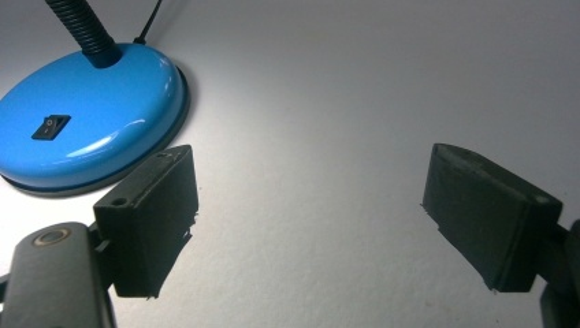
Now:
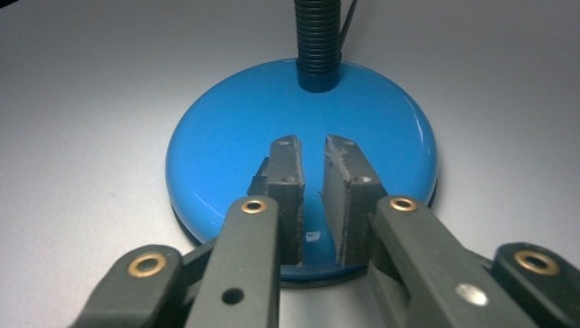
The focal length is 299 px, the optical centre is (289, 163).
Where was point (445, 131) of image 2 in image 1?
[208, 82]
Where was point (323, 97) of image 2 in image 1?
[106, 70]
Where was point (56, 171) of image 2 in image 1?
out of view
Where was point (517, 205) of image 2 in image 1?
[236, 120]
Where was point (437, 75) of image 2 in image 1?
[218, 44]
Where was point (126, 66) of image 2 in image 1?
out of view
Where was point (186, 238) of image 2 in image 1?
[8, 182]
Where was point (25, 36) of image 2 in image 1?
out of view
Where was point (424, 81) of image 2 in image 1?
[207, 49]
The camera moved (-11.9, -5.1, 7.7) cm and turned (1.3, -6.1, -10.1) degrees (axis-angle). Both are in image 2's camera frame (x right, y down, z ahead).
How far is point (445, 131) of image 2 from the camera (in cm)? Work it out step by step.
Same point in image 1: (208, 82)
Lens distortion: small
Corrected for the turn = (208, 82) rotated by (-1.3, 6.1, 10.1) degrees = (256, 81)
Shift in x = 256 - 445 = -189 px
Pixels from centre = 256 - 289 = -33 px
Depth = (focal length · move right - pixels from centre · move ahead) / shift = (299 · (-11.9) - (-33) · 7.7) / (-189) = (-3558.1 - (-254.1)) / (-189) = -3304 / (-189) = 17.5 cm
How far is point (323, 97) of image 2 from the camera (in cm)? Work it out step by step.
Same point in image 1: (106, 70)
Lens distortion: small
Corrected for the turn = (106, 70) rotated by (-1.3, 6.1, 10.1) degrees = (165, 56)
Shift in x = 165 - 323 = -158 px
Pixels from centre = 165 - 289 = -124 px
Depth = (focal length · move right - pixels from centre · move ahead) / shift = (299 · (-11.9) - (-124) · 7.7) / (-158) = (-3558.1 - (-954.8)) / (-158) = -2603.3 / (-158) = 16.5 cm
